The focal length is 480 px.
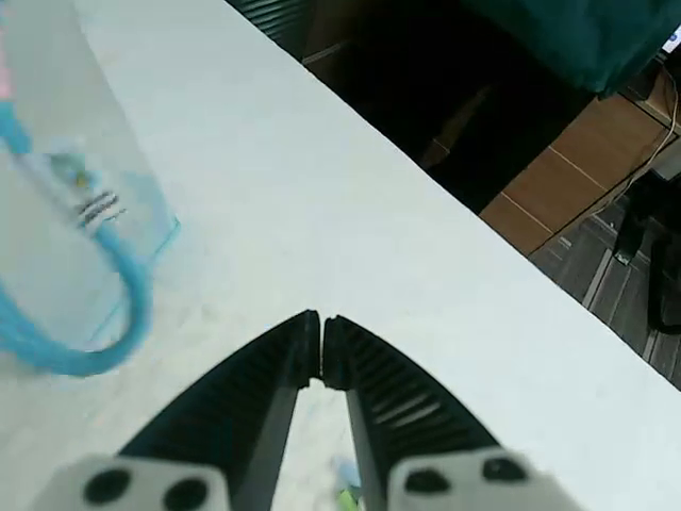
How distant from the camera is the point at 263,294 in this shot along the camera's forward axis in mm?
354

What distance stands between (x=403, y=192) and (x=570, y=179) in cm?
91.0

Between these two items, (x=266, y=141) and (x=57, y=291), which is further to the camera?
(x=266, y=141)

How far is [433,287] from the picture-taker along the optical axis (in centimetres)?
41.2

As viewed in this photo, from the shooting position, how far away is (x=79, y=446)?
271 millimetres

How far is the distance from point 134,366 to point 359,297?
0.17 meters

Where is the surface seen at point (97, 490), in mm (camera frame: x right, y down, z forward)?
(-38, 35, 72)

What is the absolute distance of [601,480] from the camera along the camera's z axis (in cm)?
37.7

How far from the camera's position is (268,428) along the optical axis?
3.74 inches

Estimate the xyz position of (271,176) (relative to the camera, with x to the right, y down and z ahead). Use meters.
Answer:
(-0.069, -0.068, 0.410)

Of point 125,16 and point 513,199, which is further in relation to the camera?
point 513,199

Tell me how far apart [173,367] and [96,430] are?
0.05m

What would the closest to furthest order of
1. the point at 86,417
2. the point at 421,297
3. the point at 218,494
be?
the point at 218,494 → the point at 86,417 → the point at 421,297

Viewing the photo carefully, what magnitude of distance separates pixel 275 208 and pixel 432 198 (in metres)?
0.16

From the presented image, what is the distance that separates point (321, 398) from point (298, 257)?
0.11m

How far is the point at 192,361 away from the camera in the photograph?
1.031ft

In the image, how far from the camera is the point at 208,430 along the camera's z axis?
89 millimetres

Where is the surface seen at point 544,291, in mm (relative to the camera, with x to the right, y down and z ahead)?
(182, 33, 456)

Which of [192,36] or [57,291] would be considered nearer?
[57,291]

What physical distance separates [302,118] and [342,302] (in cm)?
19.1

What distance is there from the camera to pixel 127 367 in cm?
30.0

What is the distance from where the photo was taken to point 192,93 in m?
0.42

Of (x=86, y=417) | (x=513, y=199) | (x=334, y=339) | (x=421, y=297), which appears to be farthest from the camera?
(x=513, y=199)
